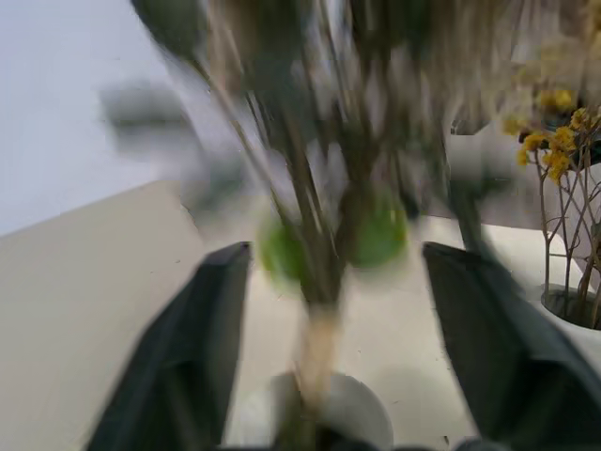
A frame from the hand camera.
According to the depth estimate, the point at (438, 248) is 10.2 centimetres from the camera.
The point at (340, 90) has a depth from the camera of 9.6 centimetres.
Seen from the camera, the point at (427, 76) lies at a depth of 9.3 centimetres.
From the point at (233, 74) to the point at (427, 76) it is 4.9 centimetres.
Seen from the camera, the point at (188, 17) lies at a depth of 8.2 centimetres.
